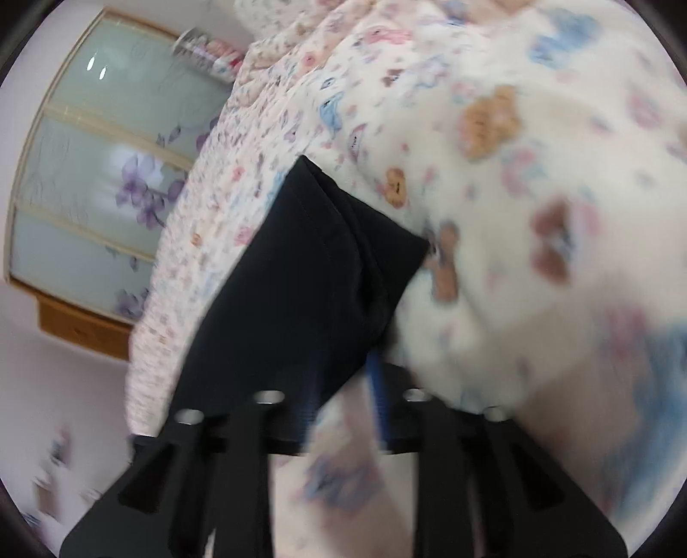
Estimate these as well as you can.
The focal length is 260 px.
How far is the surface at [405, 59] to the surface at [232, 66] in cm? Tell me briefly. ~187 centimeters
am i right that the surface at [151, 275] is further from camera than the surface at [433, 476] Yep
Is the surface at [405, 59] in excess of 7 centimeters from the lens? Yep
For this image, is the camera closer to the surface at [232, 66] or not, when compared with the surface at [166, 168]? Yep
